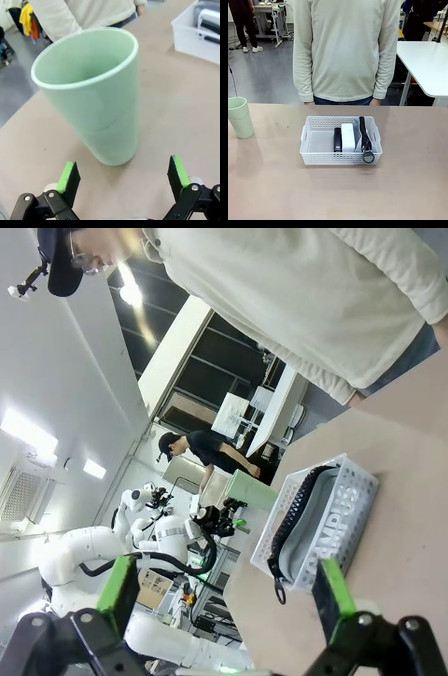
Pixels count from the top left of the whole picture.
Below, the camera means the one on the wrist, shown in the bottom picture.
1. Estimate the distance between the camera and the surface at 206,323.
approximately 515.4 cm
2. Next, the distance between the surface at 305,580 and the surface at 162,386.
approximately 511.1 cm
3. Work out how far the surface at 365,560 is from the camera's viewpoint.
approximately 47.1 cm
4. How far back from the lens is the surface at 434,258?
approximately 40.3 cm
